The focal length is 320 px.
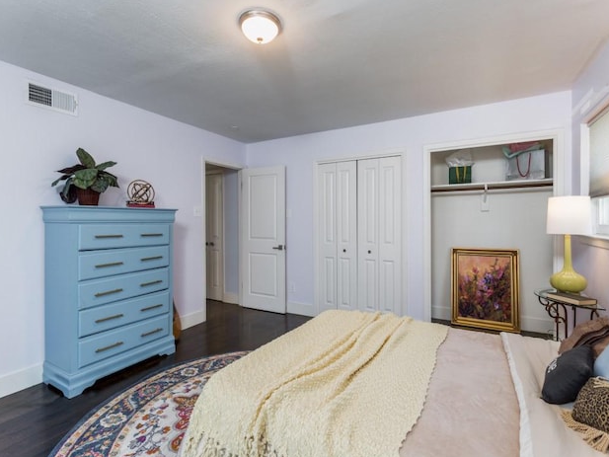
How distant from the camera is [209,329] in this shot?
148 inches

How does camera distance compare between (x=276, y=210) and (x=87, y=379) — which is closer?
(x=87, y=379)

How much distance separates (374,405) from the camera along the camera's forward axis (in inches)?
47.0

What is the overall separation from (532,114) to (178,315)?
418 centimetres

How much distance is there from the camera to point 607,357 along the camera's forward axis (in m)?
1.16

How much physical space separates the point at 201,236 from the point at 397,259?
2423mm

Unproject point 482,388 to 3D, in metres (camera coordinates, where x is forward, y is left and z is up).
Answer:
(1.31, -0.73, -0.65)

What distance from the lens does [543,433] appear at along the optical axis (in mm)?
980

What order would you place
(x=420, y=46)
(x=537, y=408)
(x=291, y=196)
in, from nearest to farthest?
(x=537, y=408)
(x=420, y=46)
(x=291, y=196)

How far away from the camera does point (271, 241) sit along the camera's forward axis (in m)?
4.51

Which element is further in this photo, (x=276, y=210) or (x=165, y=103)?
(x=276, y=210)

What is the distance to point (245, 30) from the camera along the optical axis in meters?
1.84

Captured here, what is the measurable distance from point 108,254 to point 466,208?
3.88 meters

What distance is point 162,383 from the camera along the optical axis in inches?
96.8

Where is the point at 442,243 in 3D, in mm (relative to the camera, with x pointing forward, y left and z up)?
(4107, -1779, -188)

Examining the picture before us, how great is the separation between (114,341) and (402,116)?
11.8 ft

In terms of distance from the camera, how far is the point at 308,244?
14.2ft

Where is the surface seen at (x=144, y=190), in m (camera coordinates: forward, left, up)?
(3.20, 1.61, 0.39)

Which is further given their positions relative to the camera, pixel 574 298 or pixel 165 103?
pixel 165 103

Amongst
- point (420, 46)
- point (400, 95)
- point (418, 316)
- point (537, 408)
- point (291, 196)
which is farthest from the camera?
point (291, 196)

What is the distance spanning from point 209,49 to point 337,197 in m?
2.39

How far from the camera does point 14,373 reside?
240cm

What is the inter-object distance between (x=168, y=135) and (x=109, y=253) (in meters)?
1.64
